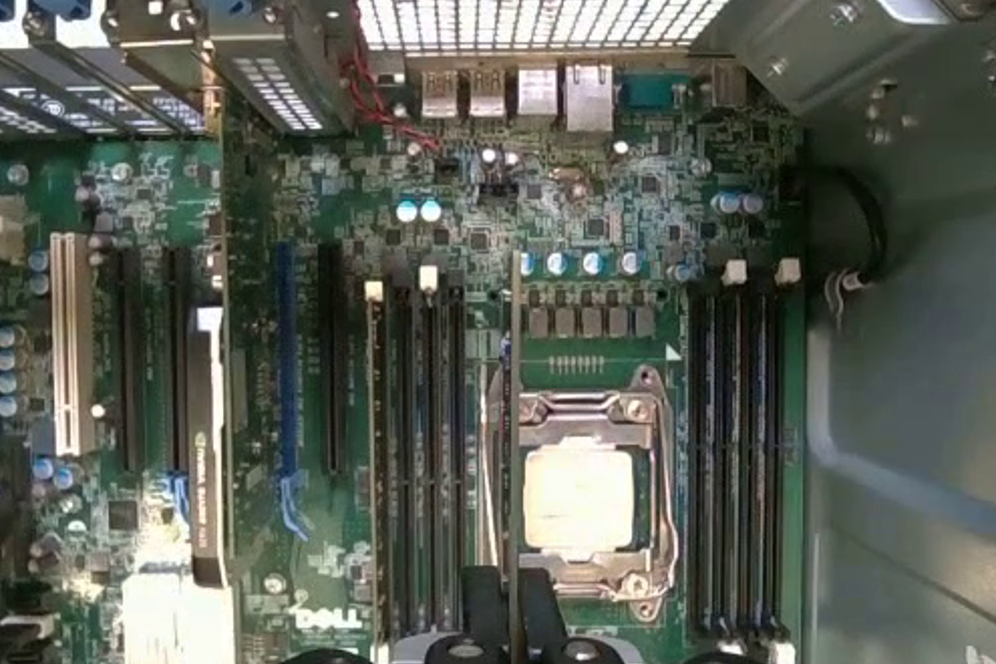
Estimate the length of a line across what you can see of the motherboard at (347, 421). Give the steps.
Physical span: about 31.4 cm
Endpoints: (12, 449), (802, 384)
Span in the image = sqrt((802 - 12)^2 + (449 - 384)^2) = 793 px
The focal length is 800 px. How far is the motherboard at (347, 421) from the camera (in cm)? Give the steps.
Distance from the camera = focal length * physical span / span in the image = 800 * 31.4 / 793 = 31.7 cm
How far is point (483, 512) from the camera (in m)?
0.32
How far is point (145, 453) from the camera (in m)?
0.32
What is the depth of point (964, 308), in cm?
21.0
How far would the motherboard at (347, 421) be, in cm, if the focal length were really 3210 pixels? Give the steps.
Distance from the camera = focal length * physical span / span in the image = 3210 * 31.4 / 793 = 127.1 cm
